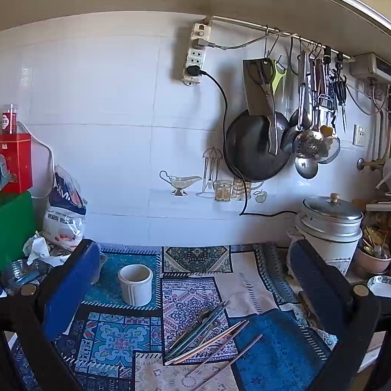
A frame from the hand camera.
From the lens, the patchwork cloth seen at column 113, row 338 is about 44 cm away.
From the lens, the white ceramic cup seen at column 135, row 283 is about 54 cm away.
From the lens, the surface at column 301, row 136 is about 64 cm away.
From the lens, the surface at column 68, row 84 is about 58 cm away.
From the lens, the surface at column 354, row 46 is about 53 cm away.
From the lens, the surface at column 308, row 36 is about 57 cm away.
